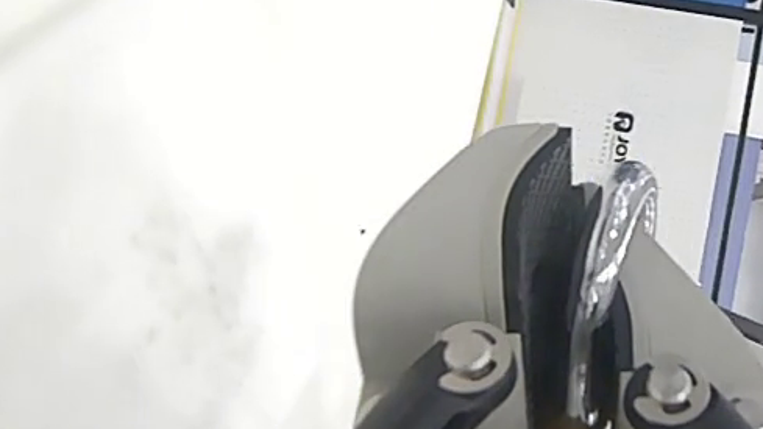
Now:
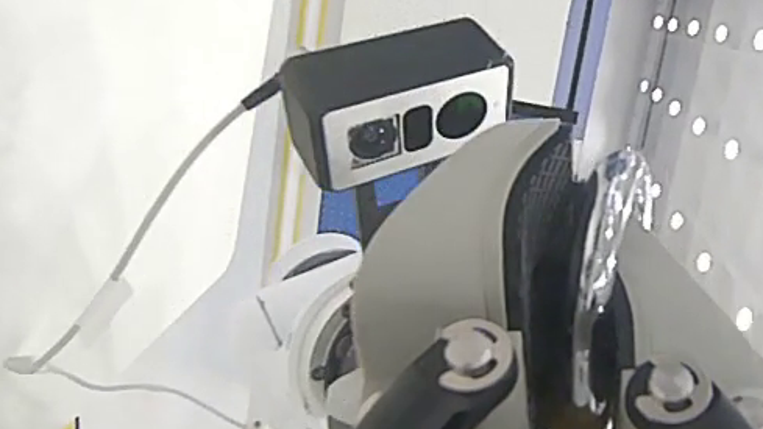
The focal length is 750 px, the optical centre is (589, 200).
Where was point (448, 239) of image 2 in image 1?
moved
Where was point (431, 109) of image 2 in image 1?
hidden
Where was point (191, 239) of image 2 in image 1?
out of view
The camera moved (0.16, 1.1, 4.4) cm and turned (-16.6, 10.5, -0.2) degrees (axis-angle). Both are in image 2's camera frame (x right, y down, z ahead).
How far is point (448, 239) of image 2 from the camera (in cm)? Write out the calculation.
In image 1: it moved, so can't triangulate
Depth by eye ≈ 10.3 cm
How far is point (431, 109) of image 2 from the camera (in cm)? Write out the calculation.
In image 1: hidden, so can't triangulate
Depth by eye ≈ 22.6 cm
